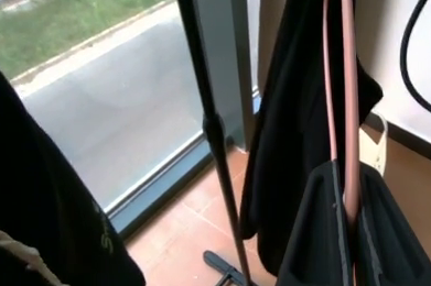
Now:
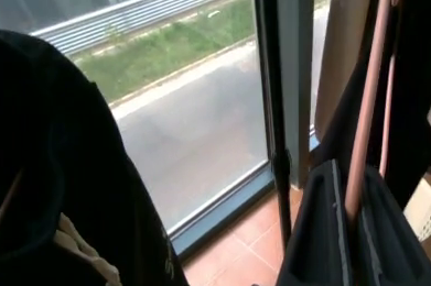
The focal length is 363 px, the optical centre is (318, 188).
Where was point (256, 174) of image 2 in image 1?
[201, 138]
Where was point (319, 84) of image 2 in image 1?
[258, 40]
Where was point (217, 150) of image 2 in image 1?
[157, 115]
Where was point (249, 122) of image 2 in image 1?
[189, 85]
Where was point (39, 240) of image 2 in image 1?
out of view
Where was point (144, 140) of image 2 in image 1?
[72, 108]
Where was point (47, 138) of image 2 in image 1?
out of view
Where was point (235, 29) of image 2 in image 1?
out of view
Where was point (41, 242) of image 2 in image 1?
out of view
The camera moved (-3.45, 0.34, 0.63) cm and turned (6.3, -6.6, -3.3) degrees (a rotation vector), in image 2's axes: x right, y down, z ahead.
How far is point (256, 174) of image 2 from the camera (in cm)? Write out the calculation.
Same point in image 1: (201, 138)
Lens distortion: small
With the camera's turn undone = (201, 138) rotated by (-6.3, 6.6, 3.3) degrees = (248, 174)
Parallax in x = 248 − 256 = -8 px, too small to triangulate
Estimated depth ≈ 169.1 cm
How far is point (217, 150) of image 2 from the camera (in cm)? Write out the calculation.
Same point in image 1: (157, 115)
Lens distortion: small
With the camera's turn undone = (157, 115) rotated by (-6.3, 6.6, 3.3) degrees = (210, 151)
Parallax in x = 210 − 217 = -7 px, too small to triangulate
Estimated depth ≈ 147.0 cm
